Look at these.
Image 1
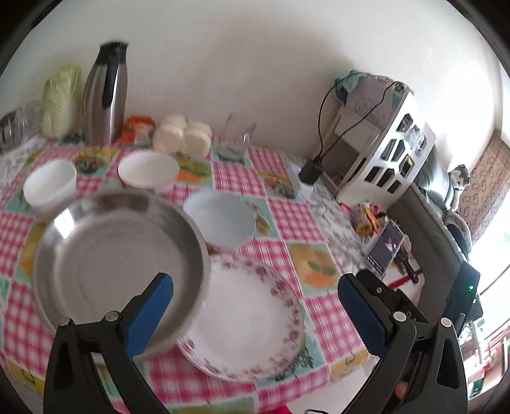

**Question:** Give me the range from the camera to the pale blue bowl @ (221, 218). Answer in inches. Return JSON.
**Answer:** {"answer_in": 12.6}

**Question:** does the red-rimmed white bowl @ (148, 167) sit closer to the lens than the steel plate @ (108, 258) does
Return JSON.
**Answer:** {"answer": false}

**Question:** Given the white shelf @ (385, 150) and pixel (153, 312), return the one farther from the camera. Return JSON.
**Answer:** {"answer": "white shelf @ (385, 150)"}

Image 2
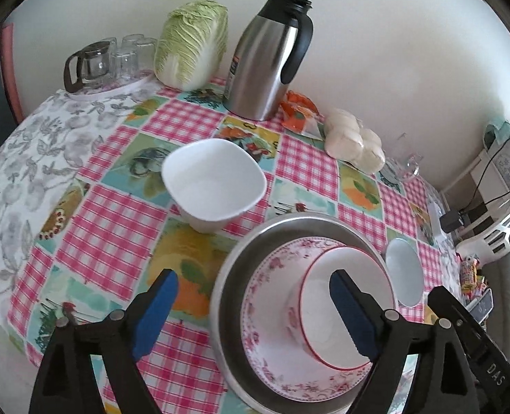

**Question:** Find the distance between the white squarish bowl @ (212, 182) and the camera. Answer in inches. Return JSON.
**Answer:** {"answer_in": 11.3}

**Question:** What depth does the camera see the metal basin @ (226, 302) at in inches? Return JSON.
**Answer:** {"answer_in": 6.4}

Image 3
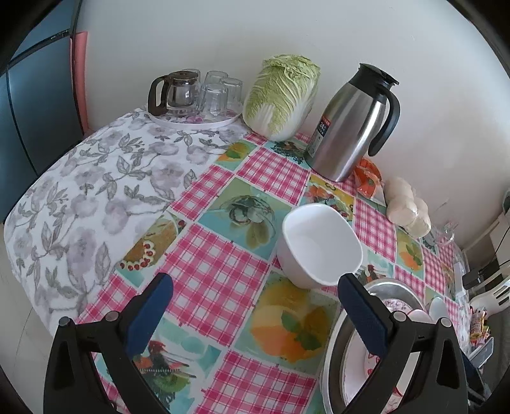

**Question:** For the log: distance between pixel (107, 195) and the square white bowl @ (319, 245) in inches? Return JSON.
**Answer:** {"answer_in": 13.8}

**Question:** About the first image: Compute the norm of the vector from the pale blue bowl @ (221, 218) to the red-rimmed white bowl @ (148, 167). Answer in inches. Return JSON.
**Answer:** {"answer_in": 6.7}

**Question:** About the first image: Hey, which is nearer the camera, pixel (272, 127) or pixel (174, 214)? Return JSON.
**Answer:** {"answer": "pixel (174, 214)"}

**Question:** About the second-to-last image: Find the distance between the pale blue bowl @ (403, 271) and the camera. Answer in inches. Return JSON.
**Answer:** {"answer_in": 10.9}

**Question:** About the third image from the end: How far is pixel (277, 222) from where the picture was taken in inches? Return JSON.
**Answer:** {"answer_in": 16.2}

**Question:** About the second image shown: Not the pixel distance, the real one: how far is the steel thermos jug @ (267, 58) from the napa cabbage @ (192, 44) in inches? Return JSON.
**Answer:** {"answer_in": 5.6}

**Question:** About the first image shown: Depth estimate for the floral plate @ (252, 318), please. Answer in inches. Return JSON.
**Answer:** {"answer_in": 9.6}

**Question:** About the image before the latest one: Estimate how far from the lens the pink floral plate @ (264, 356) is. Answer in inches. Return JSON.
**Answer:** {"answer_in": 6.2}

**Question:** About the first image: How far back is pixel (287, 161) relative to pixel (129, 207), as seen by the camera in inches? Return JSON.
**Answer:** {"answer_in": 16.1}

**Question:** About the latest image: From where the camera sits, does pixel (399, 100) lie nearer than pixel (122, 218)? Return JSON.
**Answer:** {"answer": false}

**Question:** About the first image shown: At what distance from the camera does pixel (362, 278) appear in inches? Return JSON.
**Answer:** {"answer_in": 6.9}

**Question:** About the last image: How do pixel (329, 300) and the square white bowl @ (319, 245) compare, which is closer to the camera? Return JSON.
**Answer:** {"answer": "pixel (329, 300)"}

